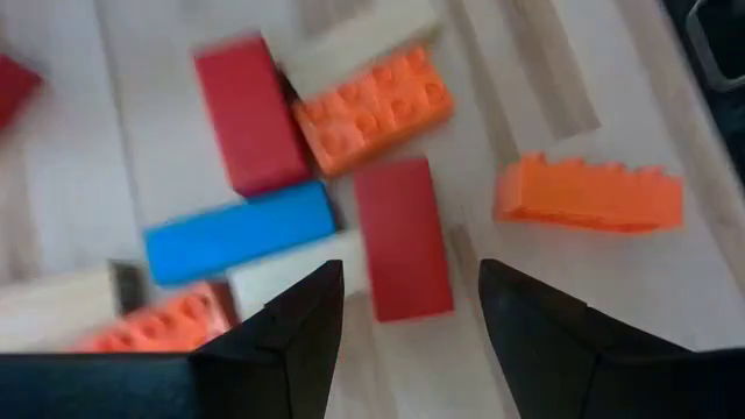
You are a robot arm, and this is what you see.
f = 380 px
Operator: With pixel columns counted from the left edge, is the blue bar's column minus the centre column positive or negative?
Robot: Negative
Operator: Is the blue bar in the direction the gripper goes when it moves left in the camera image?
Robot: Yes
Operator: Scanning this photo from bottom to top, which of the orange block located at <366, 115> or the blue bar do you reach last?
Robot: The orange block
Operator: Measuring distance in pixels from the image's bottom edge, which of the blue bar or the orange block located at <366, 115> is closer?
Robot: The blue bar
